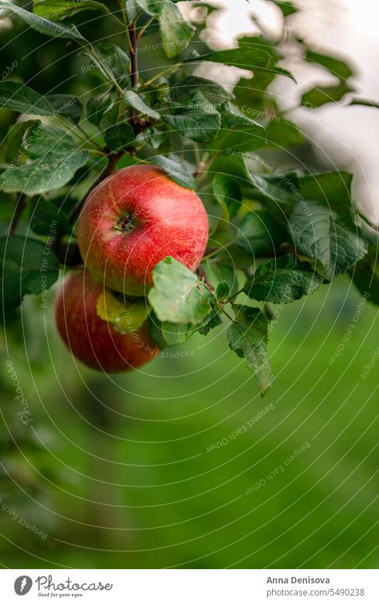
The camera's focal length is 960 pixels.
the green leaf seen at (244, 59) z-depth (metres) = 0.568
